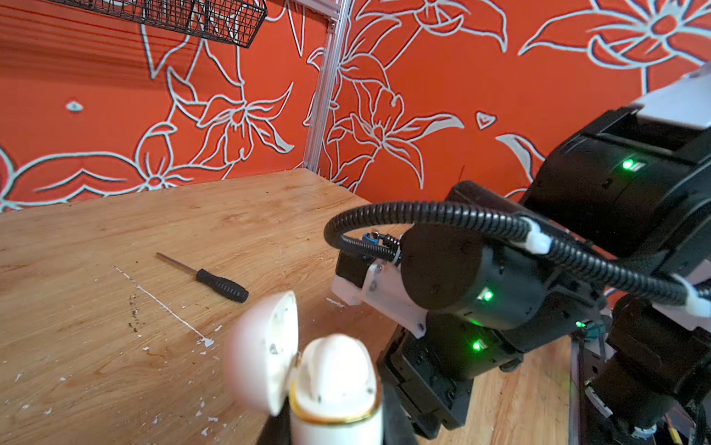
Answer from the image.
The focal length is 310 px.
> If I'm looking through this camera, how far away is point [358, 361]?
7.4 cm
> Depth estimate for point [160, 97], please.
54.8 cm
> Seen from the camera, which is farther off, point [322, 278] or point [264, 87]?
point [264, 87]
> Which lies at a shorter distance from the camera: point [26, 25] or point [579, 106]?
point [26, 25]
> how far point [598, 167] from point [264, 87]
70.8 cm
